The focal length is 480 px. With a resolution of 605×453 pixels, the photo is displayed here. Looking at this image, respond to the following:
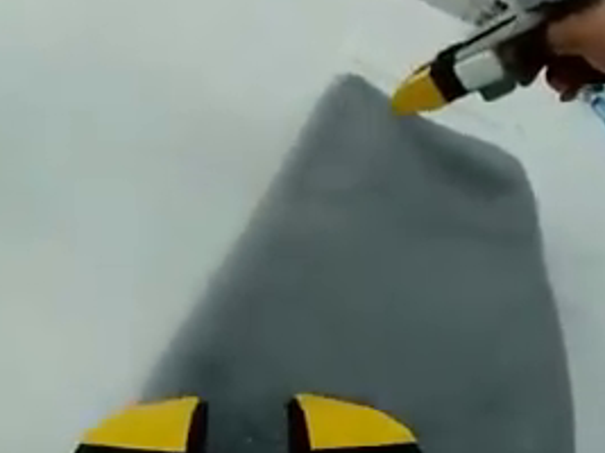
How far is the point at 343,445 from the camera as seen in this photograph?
0.300 ft

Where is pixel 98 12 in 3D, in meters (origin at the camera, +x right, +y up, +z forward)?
(-0.177, 0.185, 0.364)

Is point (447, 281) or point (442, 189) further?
point (442, 189)

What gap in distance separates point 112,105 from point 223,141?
7.4 centimetres

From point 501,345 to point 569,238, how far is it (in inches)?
8.10

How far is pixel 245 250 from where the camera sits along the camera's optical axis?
0.230 metres

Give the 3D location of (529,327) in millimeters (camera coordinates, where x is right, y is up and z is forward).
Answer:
(136, -62, 263)

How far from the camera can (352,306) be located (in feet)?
0.729

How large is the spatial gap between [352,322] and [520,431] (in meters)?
0.104

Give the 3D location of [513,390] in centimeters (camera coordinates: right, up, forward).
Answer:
(11.0, -8.6, 22.3)

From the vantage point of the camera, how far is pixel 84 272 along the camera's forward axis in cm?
18.6

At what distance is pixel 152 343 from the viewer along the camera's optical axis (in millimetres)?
178

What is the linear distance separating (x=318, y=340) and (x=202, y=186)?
107 mm

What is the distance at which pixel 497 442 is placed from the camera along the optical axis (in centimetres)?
19.6

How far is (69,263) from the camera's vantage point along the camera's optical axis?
0.609ft

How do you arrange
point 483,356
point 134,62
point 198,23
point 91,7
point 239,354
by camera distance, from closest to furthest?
1. point 239,354
2. point 483,356
3. point 134,62
4. point 91,7
5. point 198,23

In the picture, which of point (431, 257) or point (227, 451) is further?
point (431, 257)

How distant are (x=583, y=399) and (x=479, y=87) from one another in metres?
0.213

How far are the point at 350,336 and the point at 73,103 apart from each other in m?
0.208

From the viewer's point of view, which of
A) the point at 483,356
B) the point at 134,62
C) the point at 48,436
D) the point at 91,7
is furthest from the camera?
the point at 91,7

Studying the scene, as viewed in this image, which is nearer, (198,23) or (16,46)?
(16,46)

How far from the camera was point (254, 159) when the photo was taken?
0.957 ft

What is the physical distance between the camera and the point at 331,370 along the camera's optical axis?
19.3 cm
